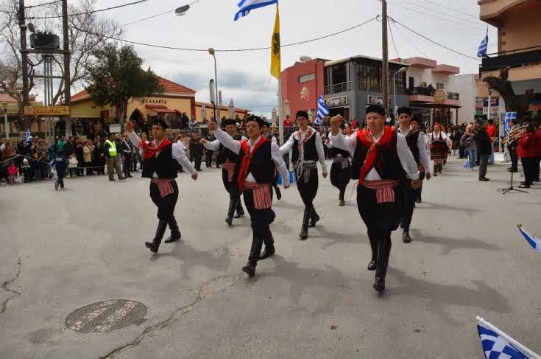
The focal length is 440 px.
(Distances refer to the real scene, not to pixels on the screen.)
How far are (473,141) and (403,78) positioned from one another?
26.9 metres

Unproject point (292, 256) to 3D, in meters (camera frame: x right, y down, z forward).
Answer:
(0.29, 1.02, 5.86)

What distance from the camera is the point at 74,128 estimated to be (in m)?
29.5

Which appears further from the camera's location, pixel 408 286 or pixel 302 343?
pixel 408 286

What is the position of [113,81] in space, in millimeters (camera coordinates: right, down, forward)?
(-10581, -6607, 29625)

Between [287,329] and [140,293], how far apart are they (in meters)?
1.82

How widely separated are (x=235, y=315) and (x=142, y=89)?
28483mm

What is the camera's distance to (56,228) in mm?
8070

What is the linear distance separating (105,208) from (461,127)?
91.2ft

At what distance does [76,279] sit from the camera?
524 cm

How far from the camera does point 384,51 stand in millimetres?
21500

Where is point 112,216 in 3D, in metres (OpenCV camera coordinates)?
(-3.25, 0.76, 9.02)

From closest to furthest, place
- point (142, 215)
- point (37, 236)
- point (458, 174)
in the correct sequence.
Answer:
1. point (37, 236)
2. point (142, 215)
3. point (458, 174)

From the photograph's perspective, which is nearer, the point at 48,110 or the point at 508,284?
the point at 508,284

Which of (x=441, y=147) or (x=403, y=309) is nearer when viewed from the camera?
(x=403, y=309)

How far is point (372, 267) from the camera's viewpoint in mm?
5152

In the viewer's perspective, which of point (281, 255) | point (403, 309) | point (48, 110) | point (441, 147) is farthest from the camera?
point (48, 110)

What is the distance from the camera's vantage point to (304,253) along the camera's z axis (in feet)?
19.5

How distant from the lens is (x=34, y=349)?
3525 millimetres

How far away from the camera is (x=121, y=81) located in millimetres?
29188

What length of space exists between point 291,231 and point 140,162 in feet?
45.7

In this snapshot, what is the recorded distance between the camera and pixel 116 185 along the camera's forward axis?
569 inches

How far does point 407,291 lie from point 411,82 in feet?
136
